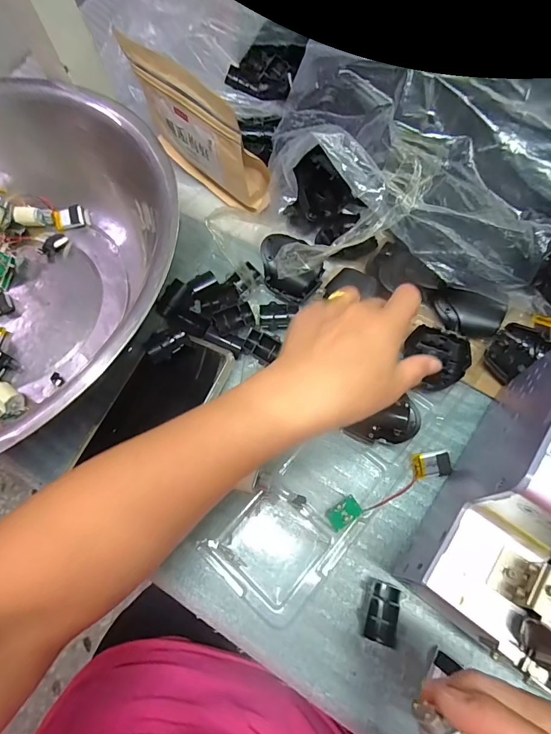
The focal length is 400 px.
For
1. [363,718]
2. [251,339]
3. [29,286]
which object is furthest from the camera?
[29,286]

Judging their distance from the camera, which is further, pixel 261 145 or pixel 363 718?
pixel 261 145

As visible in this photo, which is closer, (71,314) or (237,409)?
(237,409)

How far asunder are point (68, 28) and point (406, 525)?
1.644ft

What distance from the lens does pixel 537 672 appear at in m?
0.216

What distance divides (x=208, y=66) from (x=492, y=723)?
0.601 m

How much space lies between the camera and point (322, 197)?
0.436 m

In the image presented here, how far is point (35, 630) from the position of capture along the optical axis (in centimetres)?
21.2

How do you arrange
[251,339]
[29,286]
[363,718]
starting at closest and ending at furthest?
[363,718], [251,339], [29,286]

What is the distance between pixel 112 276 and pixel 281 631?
35.0cm

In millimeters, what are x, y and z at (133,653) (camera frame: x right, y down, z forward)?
(-136, 274, 383)

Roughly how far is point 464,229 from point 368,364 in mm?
160

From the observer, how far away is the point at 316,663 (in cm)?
27.9

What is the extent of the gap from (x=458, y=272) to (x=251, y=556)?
0.916 ft

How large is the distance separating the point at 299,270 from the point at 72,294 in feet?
0.780

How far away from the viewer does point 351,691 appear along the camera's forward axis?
0.271 metres

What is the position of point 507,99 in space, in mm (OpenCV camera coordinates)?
(197, -228, 341)

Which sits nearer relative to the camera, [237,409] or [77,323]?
[237,409]

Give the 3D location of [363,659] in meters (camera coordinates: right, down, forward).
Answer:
(0.061, 0.204, 0.279)

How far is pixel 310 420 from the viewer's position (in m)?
0.245

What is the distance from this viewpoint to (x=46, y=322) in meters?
0.392

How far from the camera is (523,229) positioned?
1.119 ft

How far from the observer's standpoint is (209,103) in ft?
1.130
